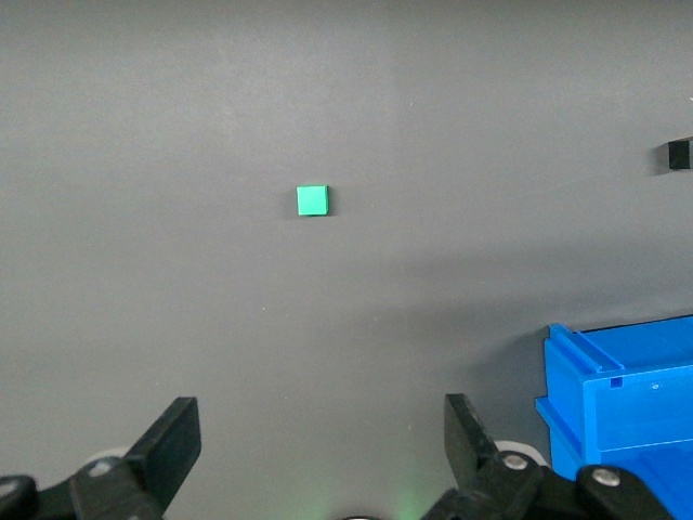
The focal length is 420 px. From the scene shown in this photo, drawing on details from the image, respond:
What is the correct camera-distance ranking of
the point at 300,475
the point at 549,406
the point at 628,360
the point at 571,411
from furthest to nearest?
the point at 300,475 → the point at 549,406 → the point at 571,411 → the point at 628,360

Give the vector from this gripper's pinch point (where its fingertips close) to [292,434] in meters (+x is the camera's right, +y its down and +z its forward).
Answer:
(-0.078, 0.202, 0.486)

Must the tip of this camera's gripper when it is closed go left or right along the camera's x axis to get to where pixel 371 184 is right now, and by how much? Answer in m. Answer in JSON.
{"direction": "right", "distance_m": 0.039}

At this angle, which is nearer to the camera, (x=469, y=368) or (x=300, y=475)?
(x=469, y=368)

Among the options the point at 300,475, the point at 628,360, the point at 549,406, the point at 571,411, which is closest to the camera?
the point at 628,360

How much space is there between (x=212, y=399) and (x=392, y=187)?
414 millimetres

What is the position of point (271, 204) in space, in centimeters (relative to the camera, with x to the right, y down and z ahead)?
(-10.5, -8.1, 56.1)

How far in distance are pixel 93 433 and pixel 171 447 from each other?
2.197 ft

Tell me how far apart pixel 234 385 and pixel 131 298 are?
0.20m

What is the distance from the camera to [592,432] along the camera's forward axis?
1.514ft

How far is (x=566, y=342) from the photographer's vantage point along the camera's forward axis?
537 millimetres

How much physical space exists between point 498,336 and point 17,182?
2.281 feet

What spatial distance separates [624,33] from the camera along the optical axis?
498mm

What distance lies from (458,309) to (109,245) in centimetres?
49.5

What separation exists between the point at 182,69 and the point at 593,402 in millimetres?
621

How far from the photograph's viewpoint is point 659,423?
615 mm

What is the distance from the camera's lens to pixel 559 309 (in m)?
0.59

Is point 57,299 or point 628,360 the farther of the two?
point 57,299

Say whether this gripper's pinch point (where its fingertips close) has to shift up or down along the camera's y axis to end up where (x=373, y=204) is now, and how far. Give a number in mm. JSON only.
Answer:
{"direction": "up", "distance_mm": 142}

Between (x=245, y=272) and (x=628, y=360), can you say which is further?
(x=245, y=272)

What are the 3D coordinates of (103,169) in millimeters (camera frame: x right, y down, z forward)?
(-328, -126, 553)

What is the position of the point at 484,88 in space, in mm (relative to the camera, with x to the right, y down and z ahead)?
(167, -219, 517)

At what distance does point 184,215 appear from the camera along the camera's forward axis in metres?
0.57

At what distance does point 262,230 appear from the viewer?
570 mm

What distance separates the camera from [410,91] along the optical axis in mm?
521

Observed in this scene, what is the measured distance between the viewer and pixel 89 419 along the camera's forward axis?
0.65 metres

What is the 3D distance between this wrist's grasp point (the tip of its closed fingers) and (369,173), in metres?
0.42
